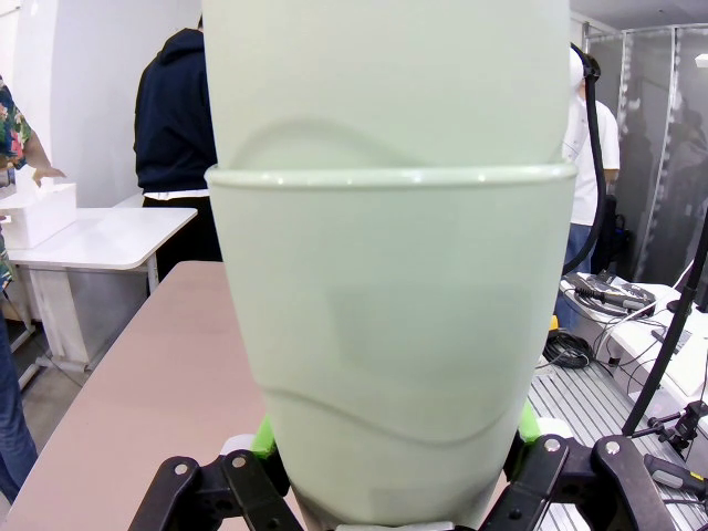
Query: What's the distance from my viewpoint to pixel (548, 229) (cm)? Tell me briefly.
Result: Pixel (548, 229) appears at a camera distance of 6.7 cm.
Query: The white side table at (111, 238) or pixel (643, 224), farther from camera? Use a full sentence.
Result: In this photo, of the white side table at (111, 238) and pixel (643, 224), the more distant one is pixel (643, 224).
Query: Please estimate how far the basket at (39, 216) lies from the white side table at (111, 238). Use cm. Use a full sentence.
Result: The straight-line distance between the basket at (39, 216) and the white side table at (111, 238) is 28.7 cm.
